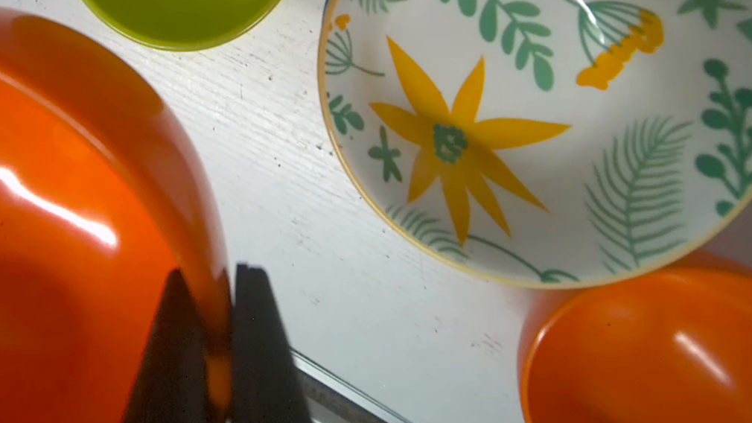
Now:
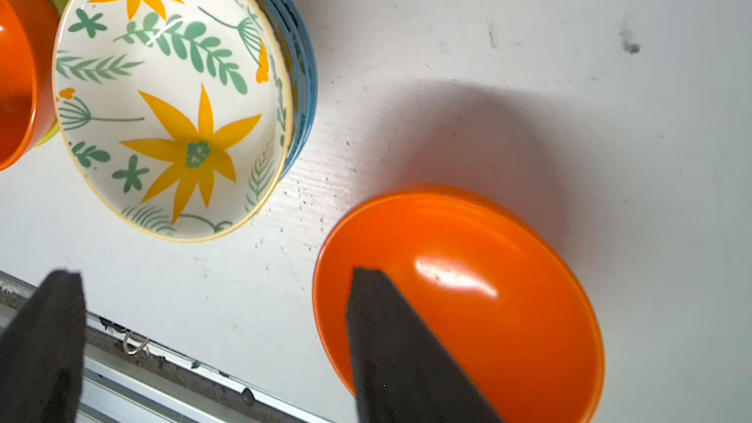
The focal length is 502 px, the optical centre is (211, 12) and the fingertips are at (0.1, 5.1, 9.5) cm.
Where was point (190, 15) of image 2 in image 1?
out of view
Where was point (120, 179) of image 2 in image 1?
[377, 161]
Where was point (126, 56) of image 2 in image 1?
out of view
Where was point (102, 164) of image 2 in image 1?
[357, 133]
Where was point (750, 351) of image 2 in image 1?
out of view
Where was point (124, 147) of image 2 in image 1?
[373, 113]
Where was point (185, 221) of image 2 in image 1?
[478, 247]
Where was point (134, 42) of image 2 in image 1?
out of view
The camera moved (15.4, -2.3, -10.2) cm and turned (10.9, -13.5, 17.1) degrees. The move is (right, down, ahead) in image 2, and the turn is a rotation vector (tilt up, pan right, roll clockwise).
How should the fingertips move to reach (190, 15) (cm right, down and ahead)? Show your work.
In image 1: out of view, so can't triangulate
Depth by eye ≈ 25.8 cm
Right of the camera = (x - centre x) · depth / focal length = (190 - 211) · 25.8 / 502 = -1.1 cm
Down from the camera = (y - centre y) · depth / focal length = (15 - 12) · 25.8 / 502 = 0.2 cm
From the fingertips = (right, down, depth) - fingertips = (-1.1, 0.2, 25.8) - (0.1, 5.1, 9.5) = (-1.2, -4.9, 16.3) cm
Between the fingers? no
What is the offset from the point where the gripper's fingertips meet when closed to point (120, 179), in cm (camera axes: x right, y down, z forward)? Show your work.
In image 1: (377, 161)
Lens distortion: small
Without the rotation = (377, 161) rotated by (-10.9, 13.5, -17.1) degrees = (603, 210)
Disparity in x = 603 - 120 = 483 px
Pixels from centre = 603 - 211 = 392 px
Depth = (focal length · move right - pixels from centre · move ahead) / disparity = (502 · 15.4 - 392 · (-10.2)) / 483 = (7730.8 - (-3998.4)) / 483 = 11729.2 / 483 = 24.3 cm
Right of the camera ≈ -4.4 cm
Down from the camera ≈ 7.5 cm
From the fingertips = (right, down, depth) - fingertips = (-4.4, 7.5, 24.3) - (0.1, 5.1, 9.5) = (-4.5, 2.4, 14.8) cm
Between the fingers? no
